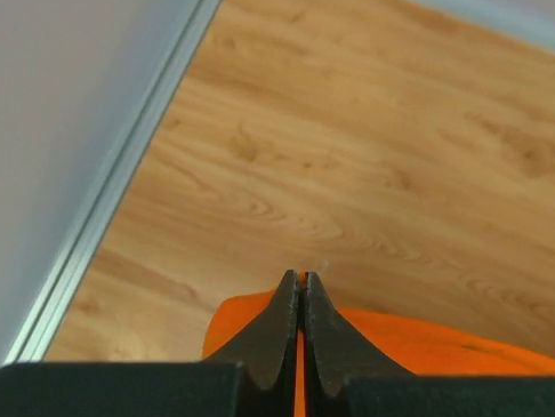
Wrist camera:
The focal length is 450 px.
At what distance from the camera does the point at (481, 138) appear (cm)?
about 52.5 centimeters

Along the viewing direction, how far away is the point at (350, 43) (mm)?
about 559 millimeters

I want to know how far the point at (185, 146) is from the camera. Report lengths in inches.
about 20.5 inches

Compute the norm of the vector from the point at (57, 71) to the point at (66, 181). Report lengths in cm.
about 12.2 centimeters

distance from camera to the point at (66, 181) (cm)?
about 49.0 centimeters

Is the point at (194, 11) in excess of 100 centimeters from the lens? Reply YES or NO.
NO

